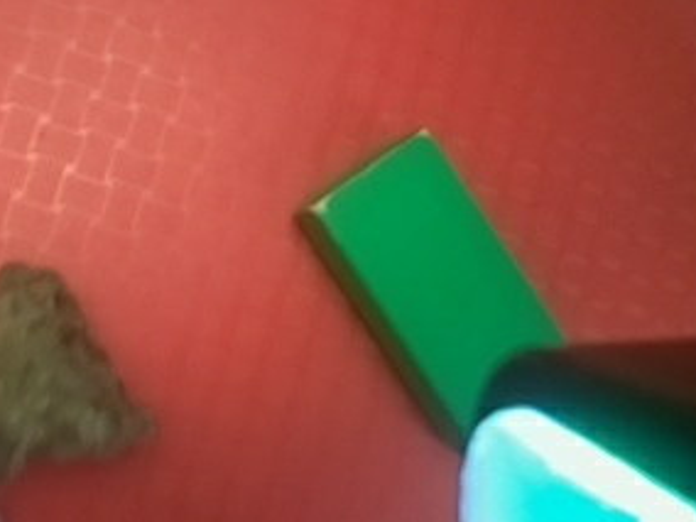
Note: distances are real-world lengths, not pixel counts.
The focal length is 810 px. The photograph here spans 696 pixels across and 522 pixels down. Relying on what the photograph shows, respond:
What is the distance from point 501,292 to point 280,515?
2.47 inches

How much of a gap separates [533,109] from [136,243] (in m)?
0.09

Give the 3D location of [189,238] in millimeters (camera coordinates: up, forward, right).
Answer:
(4, 163, -31)

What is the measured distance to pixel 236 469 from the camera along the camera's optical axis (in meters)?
0.17

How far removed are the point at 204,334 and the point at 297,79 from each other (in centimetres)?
5.7

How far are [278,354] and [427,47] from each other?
0.07 meters

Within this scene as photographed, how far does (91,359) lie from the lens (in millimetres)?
136

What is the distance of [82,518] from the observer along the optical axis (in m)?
0.16

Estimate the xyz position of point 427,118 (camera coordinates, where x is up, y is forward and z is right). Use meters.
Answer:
(0.031, 0.180, 0.018)

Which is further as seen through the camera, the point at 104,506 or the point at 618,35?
the point at 618,35

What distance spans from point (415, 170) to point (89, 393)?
7.5 cm

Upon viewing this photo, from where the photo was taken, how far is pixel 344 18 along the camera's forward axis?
0.17m

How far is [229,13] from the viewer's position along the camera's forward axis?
167 millimetres

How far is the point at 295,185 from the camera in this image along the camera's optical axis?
0.558 ft

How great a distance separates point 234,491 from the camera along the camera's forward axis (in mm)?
165

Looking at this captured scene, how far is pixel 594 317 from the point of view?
0.19 meters

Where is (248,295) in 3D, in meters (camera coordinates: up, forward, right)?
(-0.007, 0.167, -0.020)

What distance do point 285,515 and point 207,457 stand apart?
20 millimetres

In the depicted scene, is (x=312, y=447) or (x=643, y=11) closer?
(x=312, y=447)

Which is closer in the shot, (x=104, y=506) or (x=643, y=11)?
(x=104, y=506)

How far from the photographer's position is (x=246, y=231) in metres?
0.17
